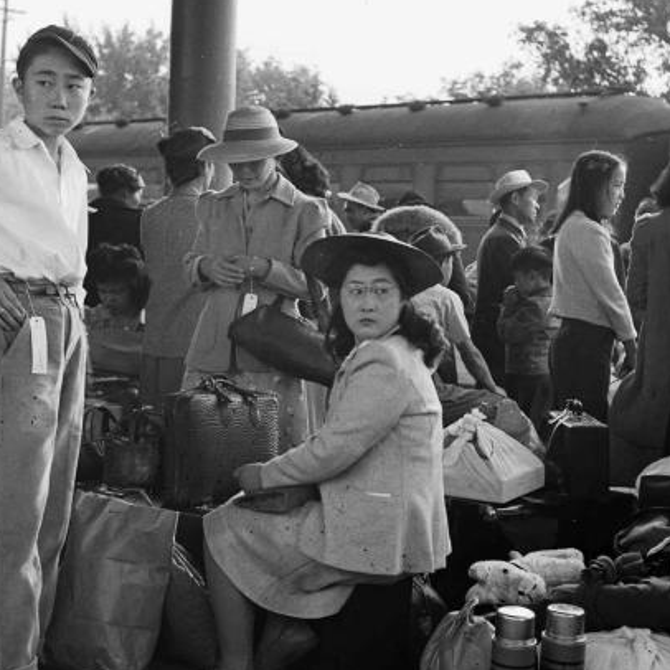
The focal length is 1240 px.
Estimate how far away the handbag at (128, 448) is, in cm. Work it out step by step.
Opposite edges: (131, 408), (131, 490)
Real span ~ 30.9 cm
Span in pixels = 490 - 408 = 82 px
Distance = focal length * real span / span in pixels = 1240 * 30.9 / 82 = 467.3 cm
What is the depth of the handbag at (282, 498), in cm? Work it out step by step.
Opposite edges: (236, 504), (318, 493)
Real span ~ 26.5 cm
Span in pixels = sqrt((318 - 236)**2 + (504 - 493)**2) = 83 px
Distance = focal length * real span / span in pixels = 1240 * 26.5 / 83 = 395.9 cm
